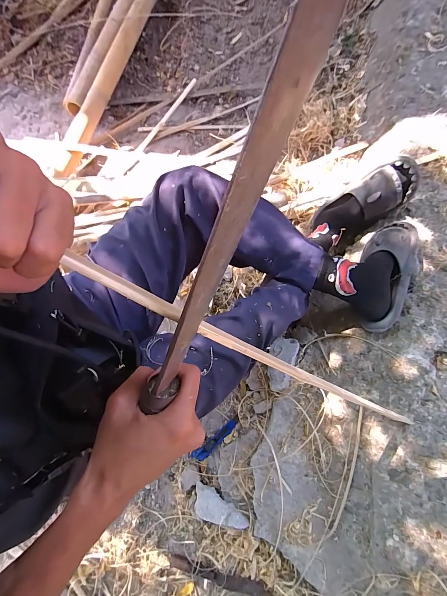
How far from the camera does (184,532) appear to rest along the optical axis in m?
0.639

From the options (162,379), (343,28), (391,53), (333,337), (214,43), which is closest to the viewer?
(162,379)

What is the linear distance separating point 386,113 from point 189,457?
1.226 metres

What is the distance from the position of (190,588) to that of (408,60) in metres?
1.673

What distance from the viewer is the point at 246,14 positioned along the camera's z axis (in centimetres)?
145.0

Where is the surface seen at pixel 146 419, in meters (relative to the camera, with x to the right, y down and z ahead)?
(-0.064, 0.103, 0.225)

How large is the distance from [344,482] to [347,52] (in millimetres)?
1488

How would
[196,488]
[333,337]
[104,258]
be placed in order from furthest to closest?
1. [333,337]
2. [196,488]
3. [104,258]

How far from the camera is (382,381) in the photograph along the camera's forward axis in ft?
2.137

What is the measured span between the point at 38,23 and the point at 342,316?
2.129 metres

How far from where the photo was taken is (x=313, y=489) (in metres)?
0.609

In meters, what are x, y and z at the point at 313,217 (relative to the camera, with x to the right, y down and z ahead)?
(0.290, -0.243, 0.964)

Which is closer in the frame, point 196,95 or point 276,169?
point 276,169

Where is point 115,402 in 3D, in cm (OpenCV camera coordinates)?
(-9.3, 9.3, 23.6)

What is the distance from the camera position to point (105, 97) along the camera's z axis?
1307 mm

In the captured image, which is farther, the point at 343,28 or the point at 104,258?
the point at 343,28

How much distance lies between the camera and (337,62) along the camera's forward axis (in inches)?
48.44

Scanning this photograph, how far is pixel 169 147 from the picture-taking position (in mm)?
1196

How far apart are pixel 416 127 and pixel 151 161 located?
0.864m

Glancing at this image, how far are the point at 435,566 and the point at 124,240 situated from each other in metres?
0.879

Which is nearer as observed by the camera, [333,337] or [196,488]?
[196,488]

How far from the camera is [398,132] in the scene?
97.4 centimetres

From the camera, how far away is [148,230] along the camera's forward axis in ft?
1.931
